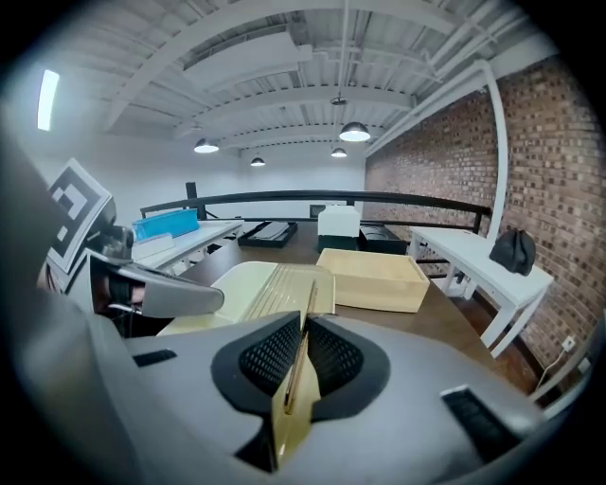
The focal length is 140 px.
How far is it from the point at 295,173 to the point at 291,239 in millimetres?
5379

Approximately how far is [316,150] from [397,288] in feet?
19.563

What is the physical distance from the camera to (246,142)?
4.187m

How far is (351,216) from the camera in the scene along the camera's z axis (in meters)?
0.474

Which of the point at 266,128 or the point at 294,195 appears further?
the point at 266,128

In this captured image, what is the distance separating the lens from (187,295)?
10.5 cm

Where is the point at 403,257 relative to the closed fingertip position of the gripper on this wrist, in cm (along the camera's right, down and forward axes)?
(25.8, -1.5, 21.1)

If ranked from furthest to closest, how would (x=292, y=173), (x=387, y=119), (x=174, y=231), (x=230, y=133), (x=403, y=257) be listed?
(x=292, y=173), (x=230, y=133), (x=387, y=119), (x=174, y=231), (x=403, y=257)

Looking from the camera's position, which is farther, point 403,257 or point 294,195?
point 294,195

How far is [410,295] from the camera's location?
0.234 metres

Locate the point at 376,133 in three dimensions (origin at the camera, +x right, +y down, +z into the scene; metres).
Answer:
(2.255, -3.422, 3.561)

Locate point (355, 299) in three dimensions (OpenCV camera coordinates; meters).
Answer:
(0.106, 0.120, 0.277)

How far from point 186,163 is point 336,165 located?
5218mm

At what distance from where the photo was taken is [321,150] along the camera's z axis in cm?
494.0

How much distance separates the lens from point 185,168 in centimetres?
330.4

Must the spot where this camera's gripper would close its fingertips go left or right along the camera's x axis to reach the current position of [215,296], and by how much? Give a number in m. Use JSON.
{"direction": "left", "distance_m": 0.088}

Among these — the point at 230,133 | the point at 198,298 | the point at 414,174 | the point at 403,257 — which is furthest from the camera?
the point at 230,133

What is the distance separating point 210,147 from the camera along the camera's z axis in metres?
2.684

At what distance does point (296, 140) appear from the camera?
15.826 ft

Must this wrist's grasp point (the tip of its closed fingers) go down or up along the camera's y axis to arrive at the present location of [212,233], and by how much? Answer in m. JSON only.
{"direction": "up", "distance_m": 0.109}

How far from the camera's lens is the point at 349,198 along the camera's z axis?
1.038 metres

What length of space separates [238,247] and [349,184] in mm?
5656

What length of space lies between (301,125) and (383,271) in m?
5.147

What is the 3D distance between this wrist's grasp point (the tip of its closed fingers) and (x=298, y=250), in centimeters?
45.7

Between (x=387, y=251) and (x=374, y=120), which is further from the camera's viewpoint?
(x=374, y=120)

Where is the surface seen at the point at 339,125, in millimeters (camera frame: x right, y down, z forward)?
(1100, -3667, 3693)

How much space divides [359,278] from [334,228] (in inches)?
10.67
